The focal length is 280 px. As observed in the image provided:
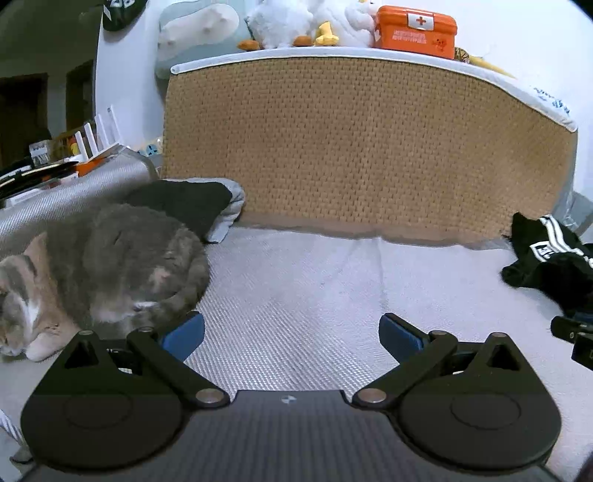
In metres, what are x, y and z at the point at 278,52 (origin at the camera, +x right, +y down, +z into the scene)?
(-0.032, -0.445, 0.533)

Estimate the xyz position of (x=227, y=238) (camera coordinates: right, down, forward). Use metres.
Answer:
(-0.142, -0.006, 0.590)

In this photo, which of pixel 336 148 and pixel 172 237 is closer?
pixel 172 237

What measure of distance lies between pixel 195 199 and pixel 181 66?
0.407m

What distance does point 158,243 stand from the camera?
360 millimetres

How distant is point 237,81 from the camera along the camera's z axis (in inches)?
22.72

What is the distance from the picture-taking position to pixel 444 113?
0.494 meters

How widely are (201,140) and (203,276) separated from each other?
1.313ft

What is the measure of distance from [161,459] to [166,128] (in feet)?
2.584

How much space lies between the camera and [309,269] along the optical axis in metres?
0.483

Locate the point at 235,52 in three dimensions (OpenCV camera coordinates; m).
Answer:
(-0.154, -0.510, 0.601)

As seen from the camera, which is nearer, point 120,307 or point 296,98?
point 120,307

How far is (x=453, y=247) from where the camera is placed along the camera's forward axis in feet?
1.762

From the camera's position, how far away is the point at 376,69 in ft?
1.633

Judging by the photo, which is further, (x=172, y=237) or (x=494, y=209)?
(x=494, y=209)

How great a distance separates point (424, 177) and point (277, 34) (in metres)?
0.522

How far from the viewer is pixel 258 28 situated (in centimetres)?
57.7

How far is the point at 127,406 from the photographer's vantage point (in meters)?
0.048

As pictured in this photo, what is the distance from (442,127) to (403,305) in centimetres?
40.3

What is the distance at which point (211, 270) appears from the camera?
0.483 m

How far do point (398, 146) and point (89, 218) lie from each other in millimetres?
601

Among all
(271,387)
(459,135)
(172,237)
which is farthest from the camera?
(459,135)

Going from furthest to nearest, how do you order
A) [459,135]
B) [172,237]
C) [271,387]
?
[459,135]
[172,237]
[271,387]
